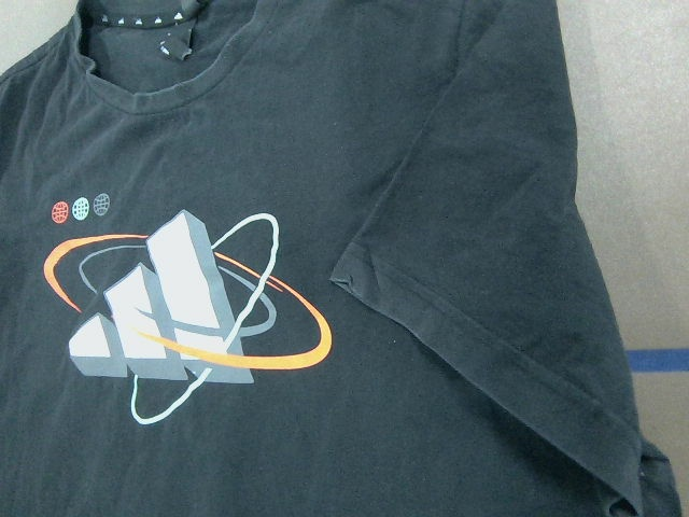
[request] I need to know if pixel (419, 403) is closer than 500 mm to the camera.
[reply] yes
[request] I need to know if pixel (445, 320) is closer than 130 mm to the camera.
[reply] no
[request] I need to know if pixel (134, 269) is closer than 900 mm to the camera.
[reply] yes
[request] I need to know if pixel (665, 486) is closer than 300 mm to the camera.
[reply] yes
